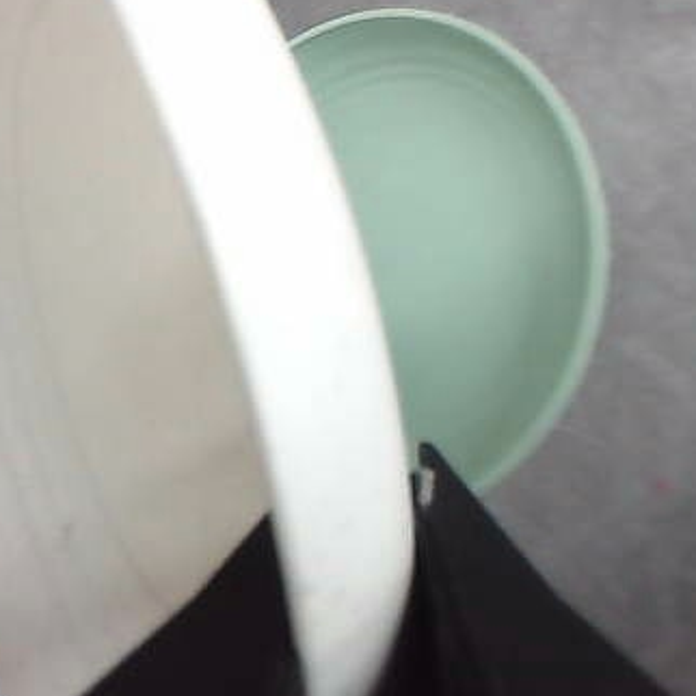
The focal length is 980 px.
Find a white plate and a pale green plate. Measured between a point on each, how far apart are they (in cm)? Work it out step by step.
White plate: pixel (126, 299), depth ≈ 16.9 cm
Pale green plate: pixel (467, 169), depth ≈ 39.1 cm
Difference across the image ≈ 8.9 cm
Depth difference = 39.1 − 16.9 = 22.2 cm
Straight-line distance = √(difference across the image² + depth difference²) = √(8.9² + 22.2²) = 23.9 cm
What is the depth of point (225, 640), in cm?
8.1
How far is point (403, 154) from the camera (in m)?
0.41
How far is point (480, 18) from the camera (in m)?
0.72
